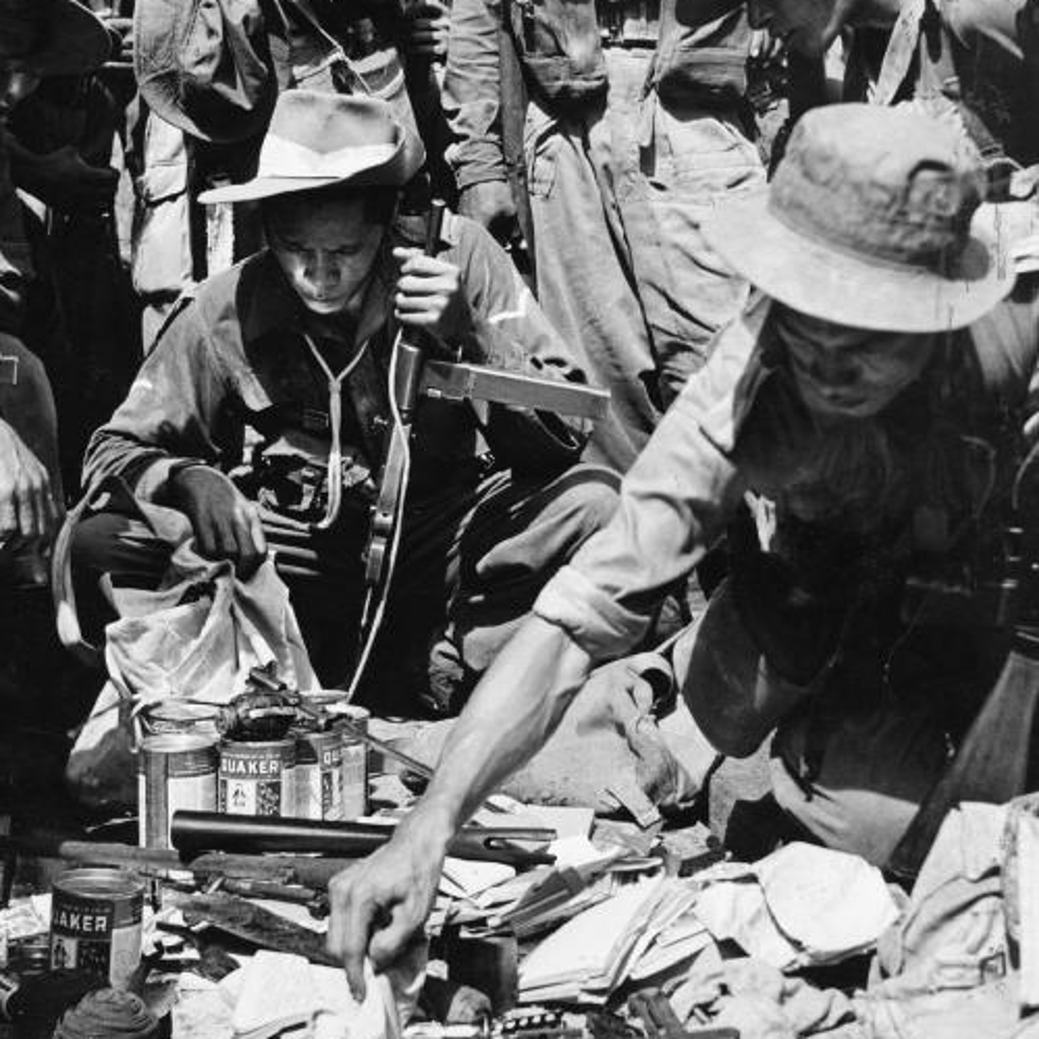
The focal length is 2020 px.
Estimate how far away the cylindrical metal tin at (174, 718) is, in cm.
413.3
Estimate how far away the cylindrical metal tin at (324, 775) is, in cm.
403.5
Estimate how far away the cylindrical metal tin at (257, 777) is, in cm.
394.9
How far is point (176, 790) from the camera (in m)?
3.99
